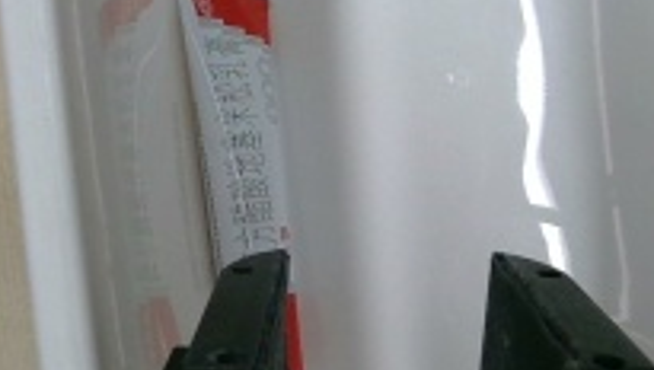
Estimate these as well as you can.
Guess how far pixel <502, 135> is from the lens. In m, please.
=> Roughly 0.229m.
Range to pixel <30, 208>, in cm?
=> Maybe 21.7cm.
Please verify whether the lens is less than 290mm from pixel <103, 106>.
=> yes
